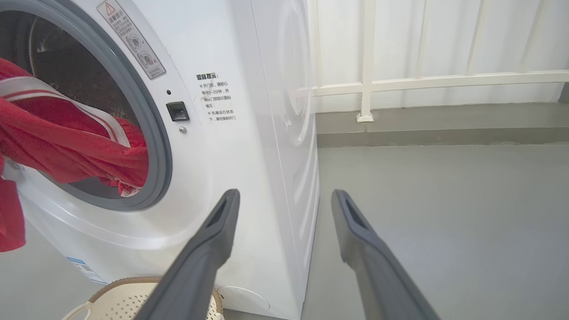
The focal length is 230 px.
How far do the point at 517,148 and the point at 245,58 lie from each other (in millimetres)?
1023

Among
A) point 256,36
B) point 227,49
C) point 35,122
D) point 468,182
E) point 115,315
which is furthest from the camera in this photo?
point 468,182

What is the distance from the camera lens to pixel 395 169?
30.76 inches

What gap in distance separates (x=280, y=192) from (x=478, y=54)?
94.2 cm

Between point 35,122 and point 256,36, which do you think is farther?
point 35,122

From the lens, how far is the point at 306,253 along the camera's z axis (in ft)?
1.58

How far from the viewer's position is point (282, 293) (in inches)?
14.65

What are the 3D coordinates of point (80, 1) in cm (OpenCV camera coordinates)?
(-19.2, -15.0, 19.9)

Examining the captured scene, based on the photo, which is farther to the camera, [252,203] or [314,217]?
[314,217]

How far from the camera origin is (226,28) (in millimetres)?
174

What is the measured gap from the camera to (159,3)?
17.3cm

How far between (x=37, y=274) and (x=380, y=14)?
53.17 inches

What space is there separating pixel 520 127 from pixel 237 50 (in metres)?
1.03

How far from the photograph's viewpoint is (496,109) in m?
0.88

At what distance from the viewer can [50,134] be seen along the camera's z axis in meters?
0.27

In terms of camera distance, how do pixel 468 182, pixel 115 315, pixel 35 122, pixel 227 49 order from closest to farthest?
pixel 227 49 → pixel 35 122 → pixel 115 315 → pixel 468 182

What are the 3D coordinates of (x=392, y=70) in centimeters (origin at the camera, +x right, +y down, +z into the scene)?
(40.2, -33.5, 86.1)

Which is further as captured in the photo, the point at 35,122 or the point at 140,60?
the point at 35,122

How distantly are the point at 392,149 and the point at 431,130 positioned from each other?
0.14 metres

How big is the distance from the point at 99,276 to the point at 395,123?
1.03 meters

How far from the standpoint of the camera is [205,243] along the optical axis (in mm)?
69

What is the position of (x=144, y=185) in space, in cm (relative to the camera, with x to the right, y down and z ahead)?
(-20.1, 3.8, 32.2)

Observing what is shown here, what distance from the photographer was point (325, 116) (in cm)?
99.9
